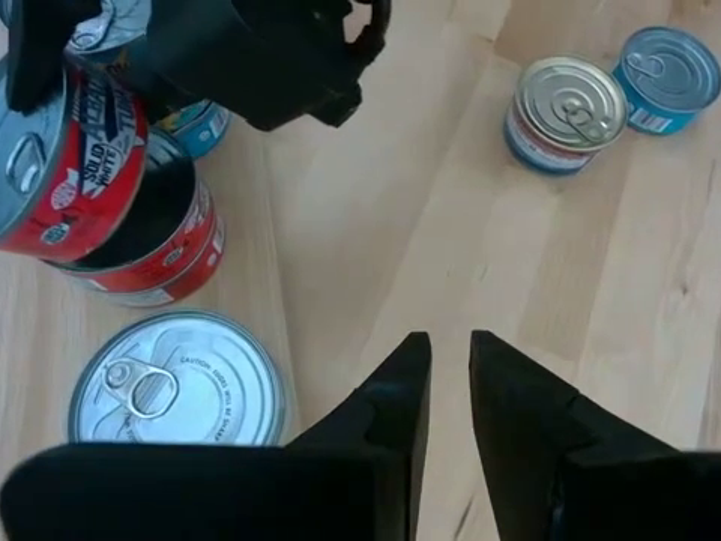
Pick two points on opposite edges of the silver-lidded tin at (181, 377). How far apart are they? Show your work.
Real size ~ 8.4 cm
Opposite edges: (80, 377), (280, 377)
Size in the image = 280 - 80 = 200 px
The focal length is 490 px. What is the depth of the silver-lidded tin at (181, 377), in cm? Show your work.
Distance from the camera = focal length * real size / size in the image = 490 * 8.4 / 200 = 20.6 cm
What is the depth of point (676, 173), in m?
0.40
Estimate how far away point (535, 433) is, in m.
0.07
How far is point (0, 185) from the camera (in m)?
0.19
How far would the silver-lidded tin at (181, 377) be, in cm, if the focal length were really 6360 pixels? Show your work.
Distance from the camera = focal length * real size / size in the image = 6360 * 8.4 / 200 = 267.1 cm
